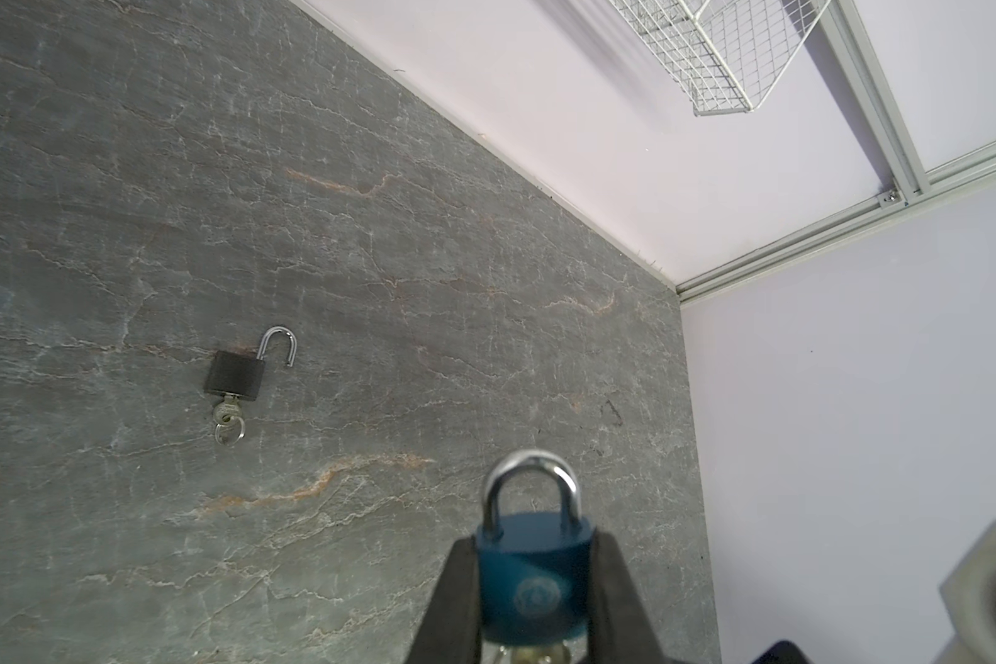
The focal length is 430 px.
In reality, the blue padlock at column 535, row 547 is 2.3 cm wide.
As the crow flies, the silver shackle at column 523, row 461 to the blue padlock at column 535, row 547 is 1.7 cm.
From where the picture was taken, the silver shackle at column 523, row 461 is about 8.7 cm away.
The z-distance from the camera to the blue padlock at column 535, row 547 is 8.7 cm.
